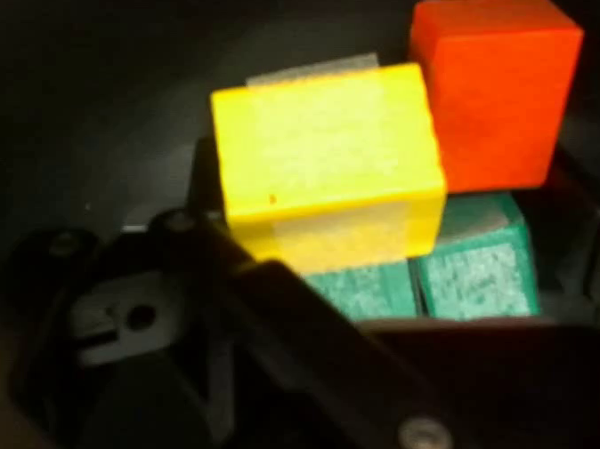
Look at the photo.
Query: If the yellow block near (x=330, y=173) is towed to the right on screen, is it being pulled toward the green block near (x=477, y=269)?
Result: Yes.
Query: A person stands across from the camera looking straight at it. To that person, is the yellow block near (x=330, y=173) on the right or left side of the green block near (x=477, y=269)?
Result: Right.
